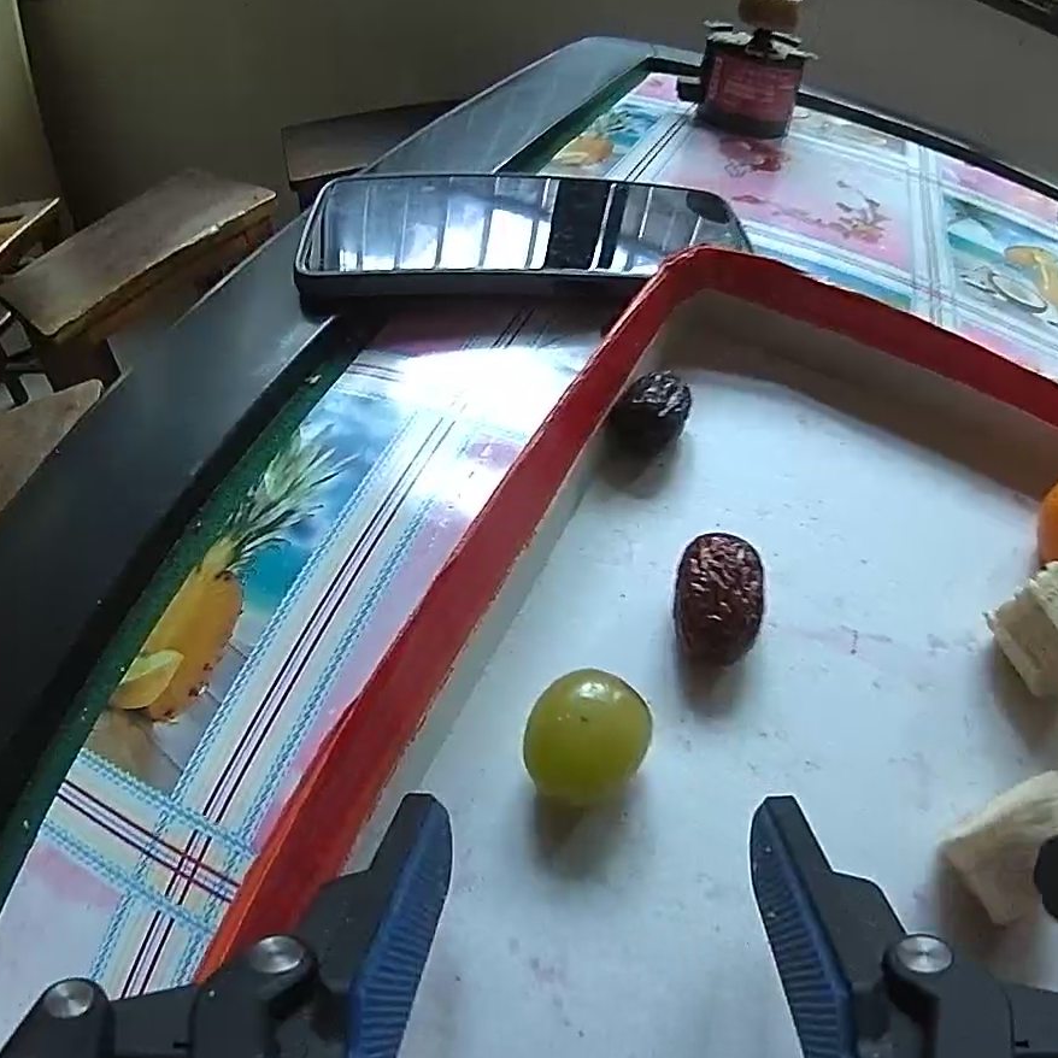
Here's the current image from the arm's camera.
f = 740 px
If this photo were flipped top-to-bottom, on which side would the red date near column 718, row 598 appear, right or left?

Right.

Looking from the bottom of the picture upward, is the red date near column 718, row 598 seen earlier than the darker date near column 652, row 411?

Yes.

Would someone who claims the red date near column 718, row 598 lies left of the image centre be mistaken?

Yes.

